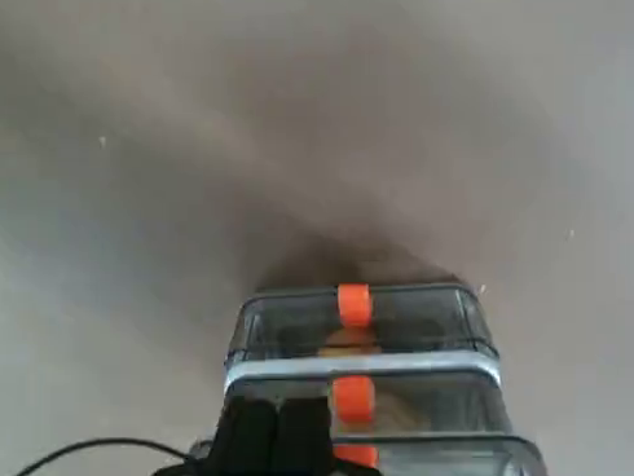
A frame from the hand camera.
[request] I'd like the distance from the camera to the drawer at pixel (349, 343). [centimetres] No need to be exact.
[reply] 24 centimetres
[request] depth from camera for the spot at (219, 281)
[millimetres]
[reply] 275 millimetres
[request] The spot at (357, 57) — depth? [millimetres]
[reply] 205 millimetres
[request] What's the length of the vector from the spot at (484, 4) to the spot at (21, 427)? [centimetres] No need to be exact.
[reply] 41 centimetres
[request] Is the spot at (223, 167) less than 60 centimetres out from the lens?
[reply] yes
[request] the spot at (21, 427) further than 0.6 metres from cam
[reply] no
